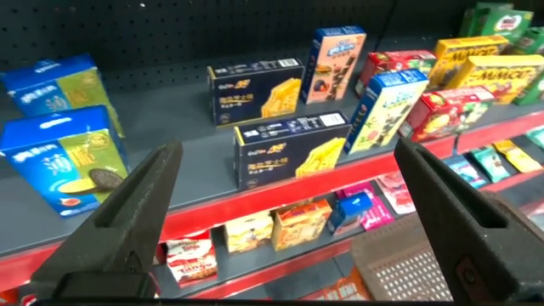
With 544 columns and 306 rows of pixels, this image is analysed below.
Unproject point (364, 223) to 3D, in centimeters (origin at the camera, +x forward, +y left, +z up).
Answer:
(92.4, -32.3, -23.5)

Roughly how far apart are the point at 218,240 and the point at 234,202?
0.459m

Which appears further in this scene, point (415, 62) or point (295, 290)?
point (295, 290)

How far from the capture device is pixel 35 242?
352 mm

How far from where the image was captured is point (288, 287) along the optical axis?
49.18 inches

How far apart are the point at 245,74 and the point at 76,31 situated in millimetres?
301

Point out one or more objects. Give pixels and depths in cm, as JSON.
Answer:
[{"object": "dark cracker box", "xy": [292, 149], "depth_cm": 38.8}]

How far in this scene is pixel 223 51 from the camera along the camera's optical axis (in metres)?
0.603

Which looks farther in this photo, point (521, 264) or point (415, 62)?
point (415, 62)

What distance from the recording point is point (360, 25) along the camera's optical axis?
2.258 ft

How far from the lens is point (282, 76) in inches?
19.66

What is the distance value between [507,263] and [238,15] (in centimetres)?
59.4

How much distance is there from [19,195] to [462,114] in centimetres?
73.5

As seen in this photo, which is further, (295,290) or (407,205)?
(295,290)

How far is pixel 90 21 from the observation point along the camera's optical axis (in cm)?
47.4

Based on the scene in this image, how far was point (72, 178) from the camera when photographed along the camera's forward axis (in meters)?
0.327

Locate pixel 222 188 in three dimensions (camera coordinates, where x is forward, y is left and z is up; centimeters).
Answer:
(43.3, 7.1, -5.4)

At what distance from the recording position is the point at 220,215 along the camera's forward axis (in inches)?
16.99
